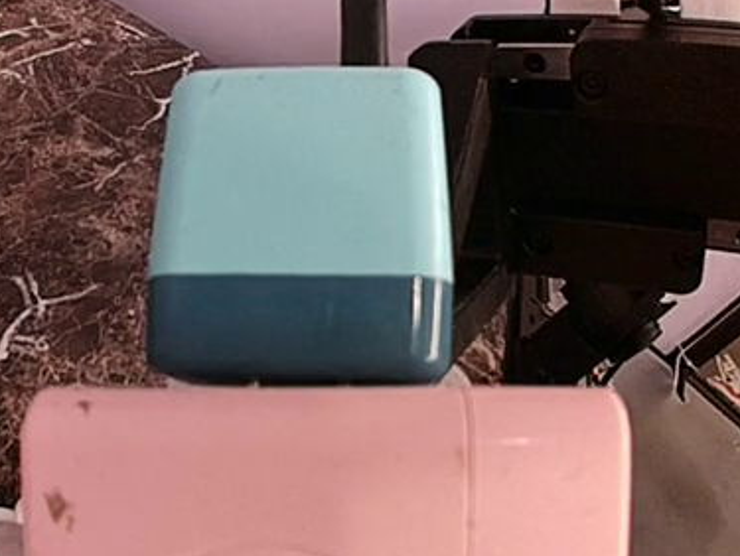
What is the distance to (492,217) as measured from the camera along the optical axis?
0.552ft

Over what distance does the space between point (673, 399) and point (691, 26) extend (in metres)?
0.74

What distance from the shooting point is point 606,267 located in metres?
0.17

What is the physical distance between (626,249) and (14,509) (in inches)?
11.20

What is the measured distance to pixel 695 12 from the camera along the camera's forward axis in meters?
0.15

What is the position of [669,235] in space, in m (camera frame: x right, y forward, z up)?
(0.075, 0.159, 0.011)

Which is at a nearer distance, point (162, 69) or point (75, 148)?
point (75, 148)

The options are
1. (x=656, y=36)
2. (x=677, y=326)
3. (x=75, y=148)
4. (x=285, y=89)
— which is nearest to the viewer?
(x=285, y=89)

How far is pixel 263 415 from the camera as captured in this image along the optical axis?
0.196 feet

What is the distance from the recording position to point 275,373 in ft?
0.28

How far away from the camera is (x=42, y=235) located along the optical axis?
1.306 ft

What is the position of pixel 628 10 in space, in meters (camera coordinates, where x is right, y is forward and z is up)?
(0.065, 0.152, 0.067)

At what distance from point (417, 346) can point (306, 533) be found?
3.3cm

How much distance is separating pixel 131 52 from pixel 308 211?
1.975ft

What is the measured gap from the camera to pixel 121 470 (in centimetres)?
5.8

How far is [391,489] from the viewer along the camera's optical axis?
0.06 meters

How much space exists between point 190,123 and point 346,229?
27mm

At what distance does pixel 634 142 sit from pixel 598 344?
0.42 m

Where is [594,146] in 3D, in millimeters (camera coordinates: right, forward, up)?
(55, 158, 32)

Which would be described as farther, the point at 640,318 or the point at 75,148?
the point at 640,318

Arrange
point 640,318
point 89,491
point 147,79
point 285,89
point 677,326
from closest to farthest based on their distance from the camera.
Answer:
point 89,491
point 285,89
point 640,318
point 147,79
point 677,326

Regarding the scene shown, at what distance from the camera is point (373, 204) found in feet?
0.29

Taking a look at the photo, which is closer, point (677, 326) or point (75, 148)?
point (75, 148)
